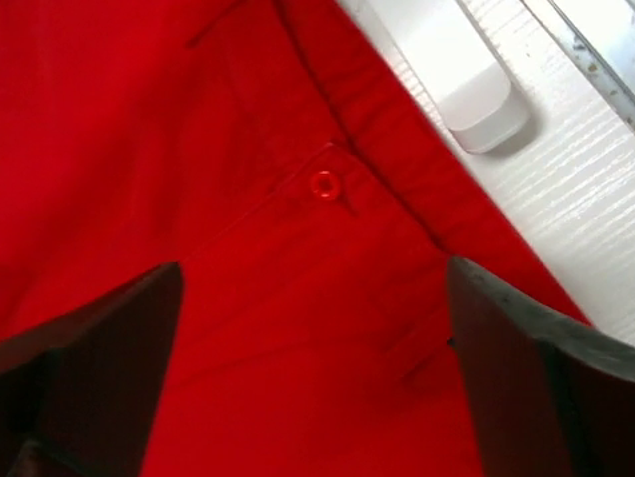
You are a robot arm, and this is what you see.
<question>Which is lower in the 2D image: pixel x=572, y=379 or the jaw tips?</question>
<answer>pixel x=572, y=379</answer>
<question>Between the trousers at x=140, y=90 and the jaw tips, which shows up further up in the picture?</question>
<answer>the trousers at x=140, y=90</answer>
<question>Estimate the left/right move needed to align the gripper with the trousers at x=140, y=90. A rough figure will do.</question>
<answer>10 cm left</answer>
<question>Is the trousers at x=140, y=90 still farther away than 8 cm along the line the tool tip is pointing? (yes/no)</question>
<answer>yes</answer>
